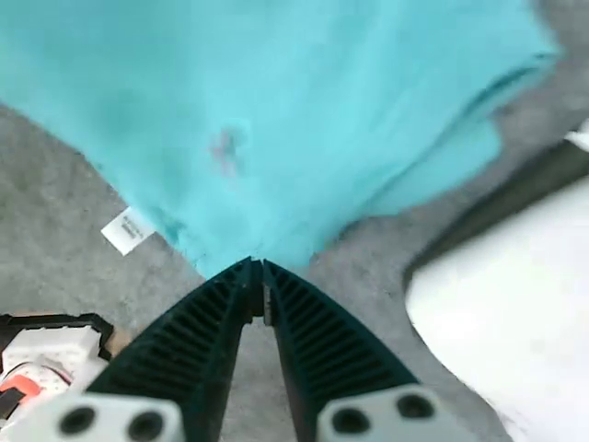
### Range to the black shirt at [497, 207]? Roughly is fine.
16cm

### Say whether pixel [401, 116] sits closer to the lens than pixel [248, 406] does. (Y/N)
Y

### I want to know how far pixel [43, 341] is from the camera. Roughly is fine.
24cm

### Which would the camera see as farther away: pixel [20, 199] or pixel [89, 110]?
pixel [20, 199]

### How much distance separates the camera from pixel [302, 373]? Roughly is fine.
9cm

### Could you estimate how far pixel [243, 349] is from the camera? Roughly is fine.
24cm

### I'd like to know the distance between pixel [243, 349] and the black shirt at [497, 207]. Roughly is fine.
16cm

